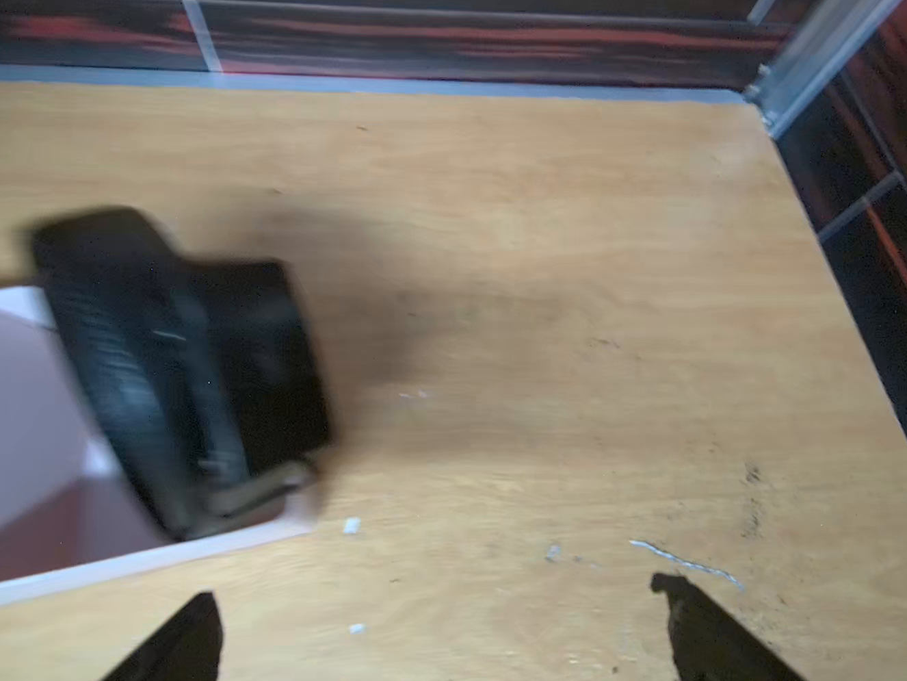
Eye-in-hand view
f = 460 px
**Question:** How far from the tips of my gripper is the belt at (167,370)?
**Answer:** 10 cm.

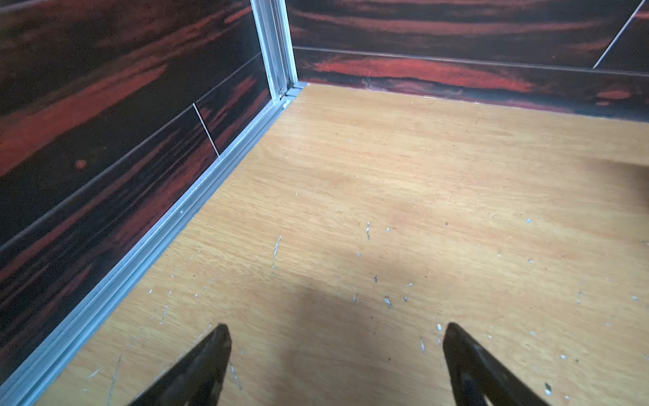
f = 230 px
**Question:** How far from the tips of my gripper is the aluminium rail at (158,243)?
**Answer:** 27 cm.

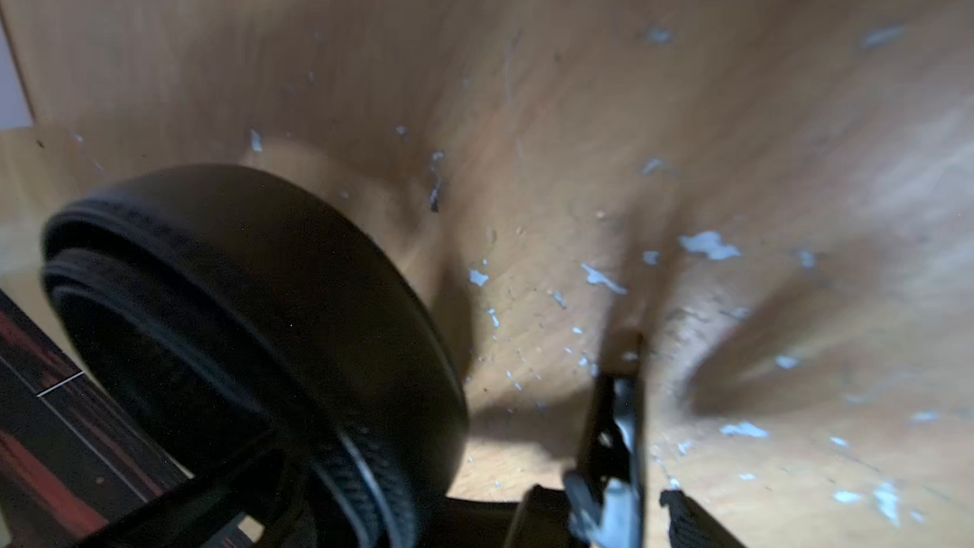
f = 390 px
**Question:** How far from the tips of my gripper is the belt at (281,292)?
**Answer:** 7 cm.

